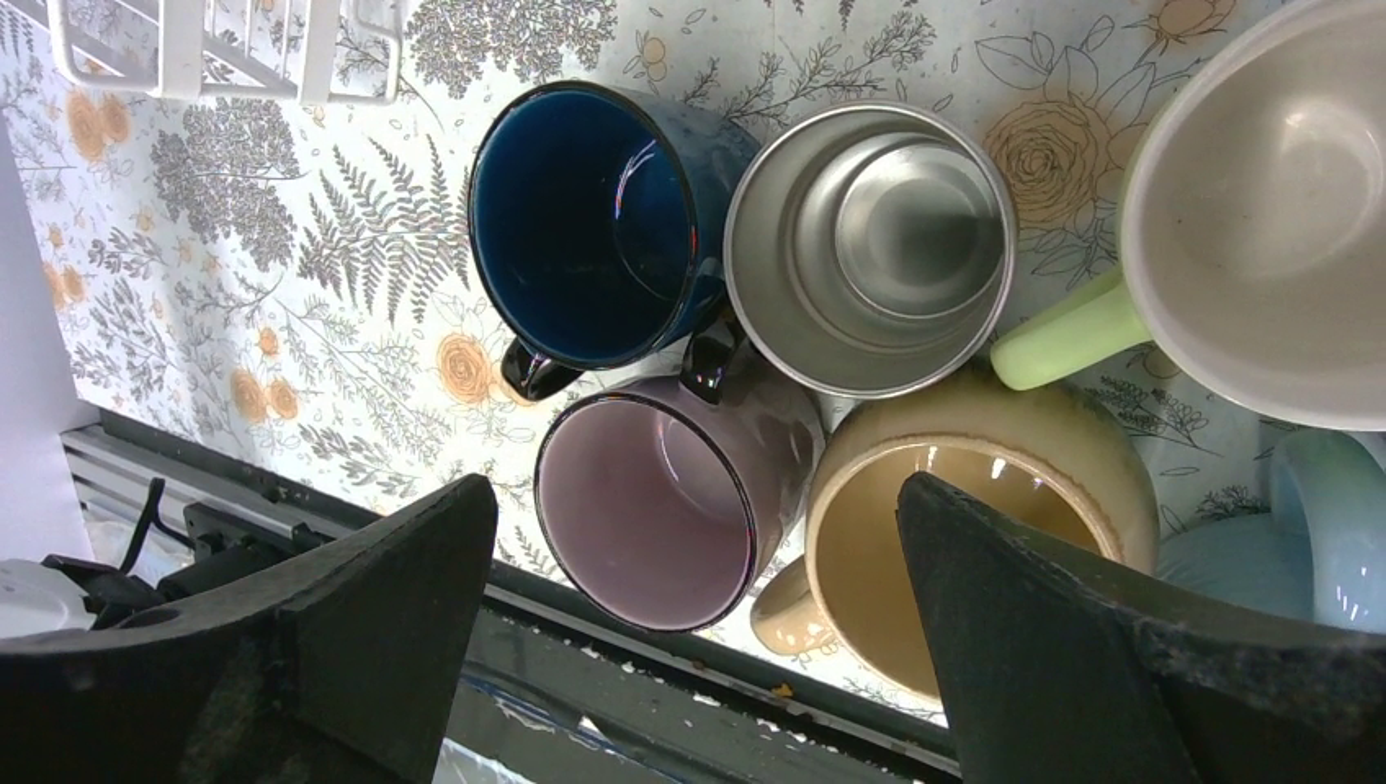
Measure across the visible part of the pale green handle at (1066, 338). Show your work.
Physical size ≈ 1.6 cm
Opposite edges: (1051, 307), (1080, 368)
Apparent size = √((1080 − 1051)² + (368 − 307)²) = 68 px
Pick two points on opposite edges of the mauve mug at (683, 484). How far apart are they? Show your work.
Physical size ≈ 8.3 cm
Opposite edges: (572, 405), (774, 550)
Apparent size = √((774 − 572)² + (550 − 405)²) = 249 px
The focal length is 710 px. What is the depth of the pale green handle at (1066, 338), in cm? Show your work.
Depth = focal length × physical size / apparent size = 710 × 1.6 / 68 = 16.7 cm
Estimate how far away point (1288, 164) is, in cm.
20.2
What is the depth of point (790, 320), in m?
0.221
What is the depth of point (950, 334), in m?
0.218
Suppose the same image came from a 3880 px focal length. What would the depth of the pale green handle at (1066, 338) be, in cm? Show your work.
Depth = focal length × physical size / apparent size = 3880 × 1.6 / 68 = 91.3 cm
